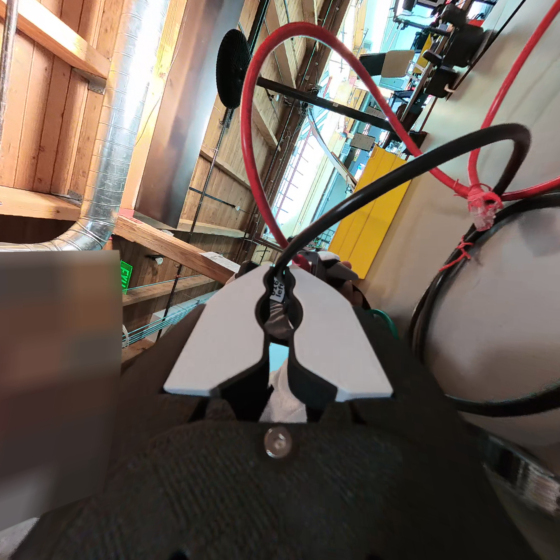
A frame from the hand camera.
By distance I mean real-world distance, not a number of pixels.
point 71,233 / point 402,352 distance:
251.5 cm.
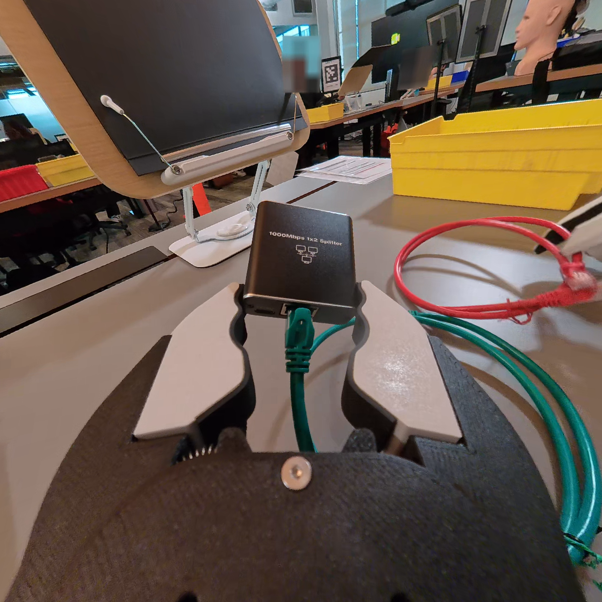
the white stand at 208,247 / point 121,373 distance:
26.3 cm.
